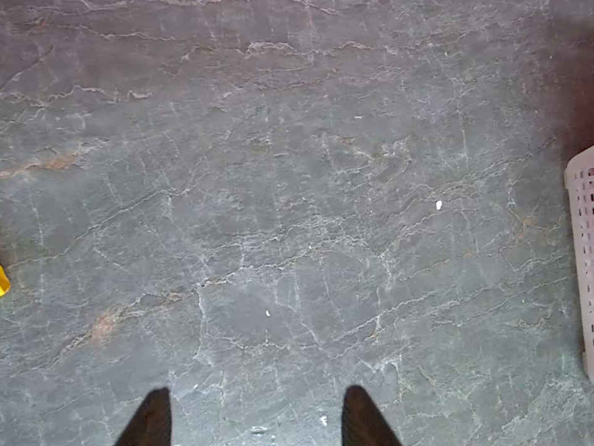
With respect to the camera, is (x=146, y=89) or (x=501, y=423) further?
(x=501, y=423)

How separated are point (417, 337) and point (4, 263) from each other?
29.5 cm

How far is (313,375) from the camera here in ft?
1.034

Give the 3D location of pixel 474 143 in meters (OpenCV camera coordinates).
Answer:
(0.157, -0.069, 0.390)

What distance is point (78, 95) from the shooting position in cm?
25.8

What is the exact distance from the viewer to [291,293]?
1.023 ft

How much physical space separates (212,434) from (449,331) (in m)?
0.199

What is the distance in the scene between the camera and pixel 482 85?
0.398 meters

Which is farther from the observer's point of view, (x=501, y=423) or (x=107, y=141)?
(x=501, y=423)

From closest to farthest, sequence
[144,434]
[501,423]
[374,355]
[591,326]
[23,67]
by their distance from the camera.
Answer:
[144,434] → [23,67] → [374,355] → [501,423] → [591,326]

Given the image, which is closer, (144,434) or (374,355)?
(144,434)

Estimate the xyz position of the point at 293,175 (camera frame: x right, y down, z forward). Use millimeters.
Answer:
(-4, -34, 317)

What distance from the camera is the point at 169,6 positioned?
11.20 inches

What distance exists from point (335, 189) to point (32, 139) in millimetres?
213

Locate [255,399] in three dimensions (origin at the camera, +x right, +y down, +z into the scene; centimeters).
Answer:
(-2.9, 10.8, 29.7)

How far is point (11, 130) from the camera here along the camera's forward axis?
242 mm

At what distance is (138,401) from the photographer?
0.267 m

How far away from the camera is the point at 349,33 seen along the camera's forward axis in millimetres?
344

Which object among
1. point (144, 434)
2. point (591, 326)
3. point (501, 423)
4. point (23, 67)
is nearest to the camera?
point (144, 434)

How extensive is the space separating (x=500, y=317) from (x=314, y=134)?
21.7 cm

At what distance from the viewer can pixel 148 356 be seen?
10.64 inches

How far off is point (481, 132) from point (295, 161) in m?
0.186

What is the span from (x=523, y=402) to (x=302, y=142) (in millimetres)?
275
